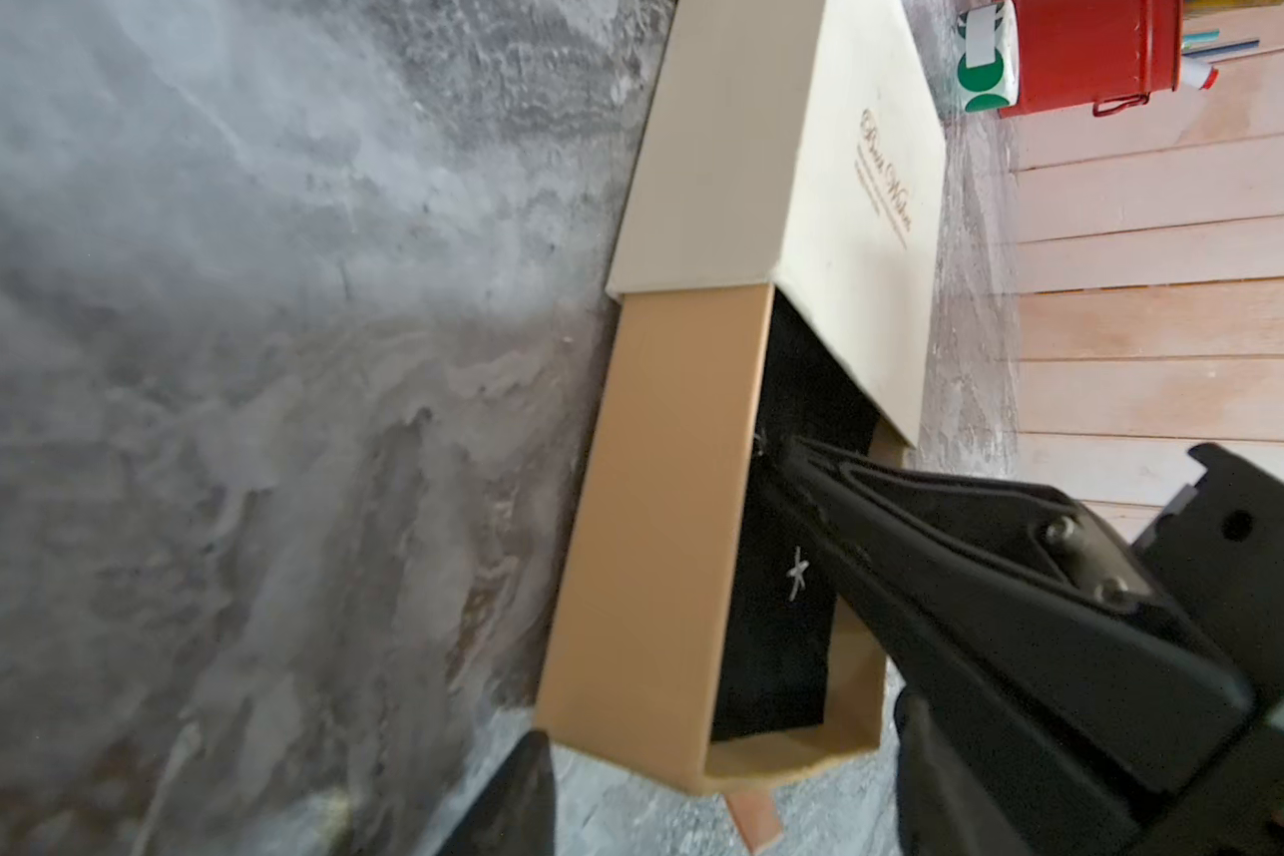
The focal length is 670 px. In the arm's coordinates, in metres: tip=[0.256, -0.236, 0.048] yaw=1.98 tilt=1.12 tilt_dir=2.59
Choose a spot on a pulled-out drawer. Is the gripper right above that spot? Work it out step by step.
Pulled-out drawer: at (667, 503)
Spot straight below the gripper: (554, 700)
Gap right in the picture ≈ 0.001 m
Gap up in the picture ≈ 0.031 m
Picture right, in the arm's axes = (cos(yaw), sin(yaw)) = (cos(1.98), sin(1.98)) = (-0.398, 0.917)
Picture up, in the arm's axes = (-sin(yaw), cos(yaw)) = (-0.917, -0.398)
Move = gap right × picture right + gap up × picture up = 0.001 × (-0.398, 0.917) + 0.031 × (-0.917, -0.398) = (-0.029, -0.011) m
Goal = tip + move = (0.256, -0.236) + (-0.029, -0.011) = (0.227, -0.247) m
Distance to move = √((-0.029)² + (-0.011)²) = 0.031 m
Lined up (within 0.02 m)? 0.031 ≥ 0.02, so no
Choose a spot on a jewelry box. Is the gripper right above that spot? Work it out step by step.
Jewelry box: at (823, 98)
Spot straight below the gripper: (554, 700)
Gap right in the picture ≈ 0.024 m
Gap up in the picture ≈ 0.098 m
Picture right, in the arm's axes = (cos(yaw), sin(yaw)) = (cos(1.98), sin(1.98)) = (-0.398, 0.917)
Picture up, in the arm's axes = (-sin(yaw), cos(yaw)) = (-0.917, -0.398)
Move = gap right × picture right + gap up × picture up = 0.024 × (-0.398, 0.917) + 0.098 × (-0.917, -0.398) = (-0.099, -0.017) m
Goal = tip + move = (0.256, -0.236) + (-0.099, -0.017) = (0.157, -0.253) m
Distance to move = √((-0.099)² + (-0.017)²) = 0.100 m
Lined up (within 0.02 m)? 0.100 ≥ 0.02, so no
